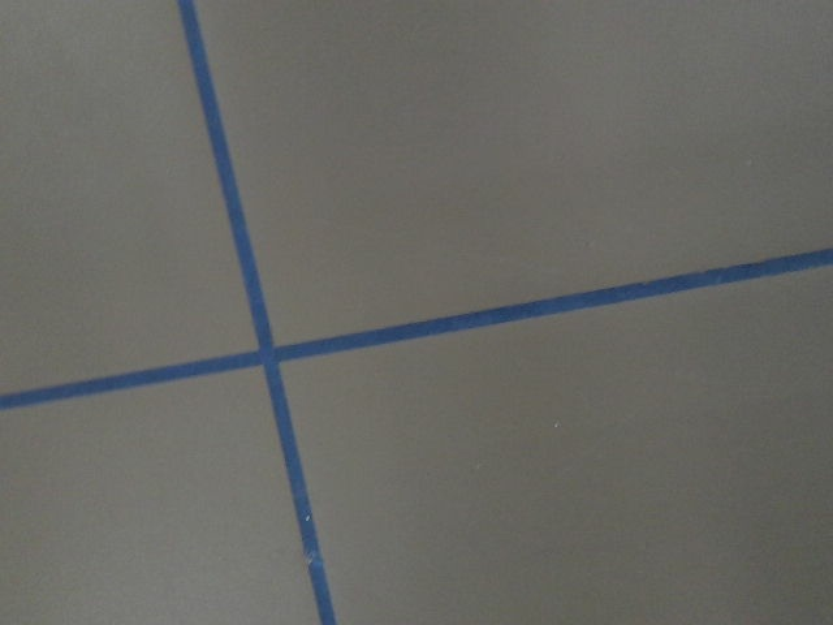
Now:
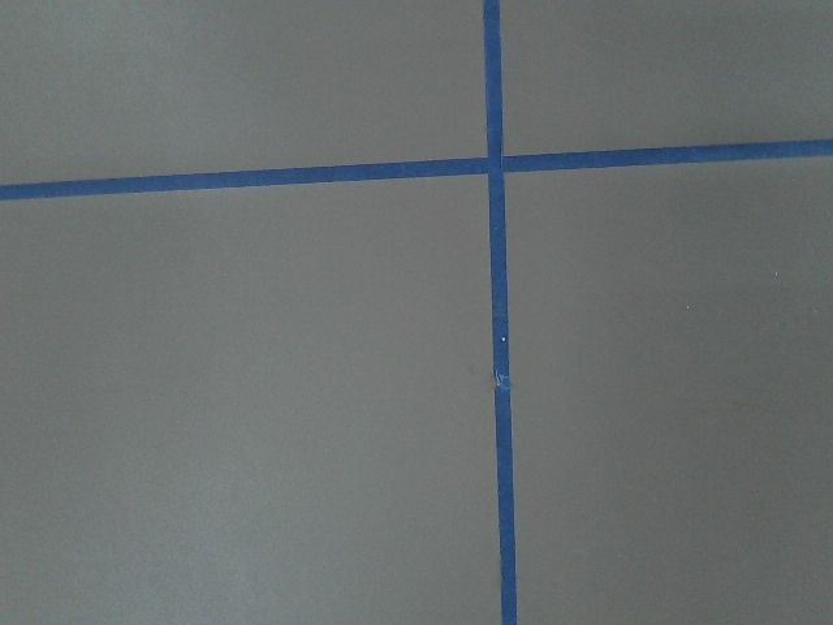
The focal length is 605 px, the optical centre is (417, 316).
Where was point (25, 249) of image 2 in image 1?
out of view
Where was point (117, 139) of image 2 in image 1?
out of view
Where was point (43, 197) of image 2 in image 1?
out of view
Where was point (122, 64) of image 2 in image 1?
out of view
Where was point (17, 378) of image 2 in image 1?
out of view
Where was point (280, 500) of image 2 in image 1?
out of view
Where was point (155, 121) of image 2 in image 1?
out of view
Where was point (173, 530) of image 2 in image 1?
out of view
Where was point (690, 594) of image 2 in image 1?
out of view
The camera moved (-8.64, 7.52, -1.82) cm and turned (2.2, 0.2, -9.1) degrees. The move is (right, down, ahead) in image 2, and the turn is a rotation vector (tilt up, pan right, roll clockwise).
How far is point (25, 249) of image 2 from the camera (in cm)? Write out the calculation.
Same point in image 1: out of view, so can't triangulate
Estimated depth ≈ 39.7 cm
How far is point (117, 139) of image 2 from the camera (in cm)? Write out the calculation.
Same point in image 1: out of view, so can't triangulate
Estimated depth ≈ 38.8 cm
